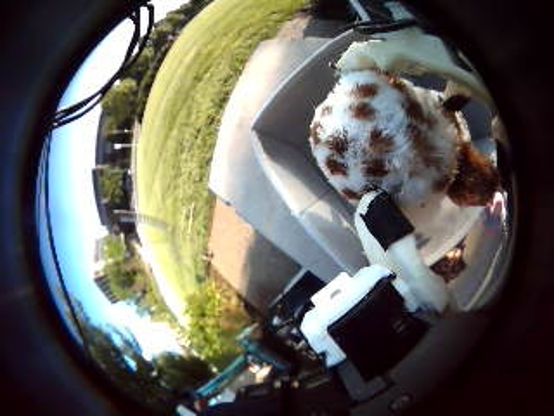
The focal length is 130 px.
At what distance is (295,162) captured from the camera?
19.7cm

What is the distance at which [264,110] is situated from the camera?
0.127 meters

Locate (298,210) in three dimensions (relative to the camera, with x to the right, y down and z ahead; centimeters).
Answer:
(2.4, 0.6, 13.5)

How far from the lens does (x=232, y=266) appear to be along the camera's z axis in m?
1.489

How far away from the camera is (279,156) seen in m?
0.171

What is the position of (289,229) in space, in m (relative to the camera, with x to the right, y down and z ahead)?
(0.037, 0.065, 0.339)

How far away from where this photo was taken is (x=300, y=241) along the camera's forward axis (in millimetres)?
332

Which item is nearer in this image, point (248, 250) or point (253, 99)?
point (253, 99)

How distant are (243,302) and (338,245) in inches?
81.57

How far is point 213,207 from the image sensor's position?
144.1cm

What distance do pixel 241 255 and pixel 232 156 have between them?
3.974 ft

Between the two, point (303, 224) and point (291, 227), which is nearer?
point (303, 224)

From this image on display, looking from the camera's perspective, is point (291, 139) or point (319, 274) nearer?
point (291, 139)

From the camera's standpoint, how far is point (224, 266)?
1602 mm

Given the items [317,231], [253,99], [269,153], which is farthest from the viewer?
[253,99]

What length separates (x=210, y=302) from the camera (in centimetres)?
147.9

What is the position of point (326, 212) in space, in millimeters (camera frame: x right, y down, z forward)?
(67, 10, 168)

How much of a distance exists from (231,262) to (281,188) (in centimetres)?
163.0

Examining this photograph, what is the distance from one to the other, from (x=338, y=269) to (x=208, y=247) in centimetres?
186.3

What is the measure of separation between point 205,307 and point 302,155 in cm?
216.9

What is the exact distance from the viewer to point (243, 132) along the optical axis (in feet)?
1.132

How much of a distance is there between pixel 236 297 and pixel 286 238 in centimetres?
194.5

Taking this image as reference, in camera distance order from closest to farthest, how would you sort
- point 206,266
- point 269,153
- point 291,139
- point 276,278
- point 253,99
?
1. point 269,153
2. point 291,139
3. point 253,99
4. point 276,278
5. point 206,266
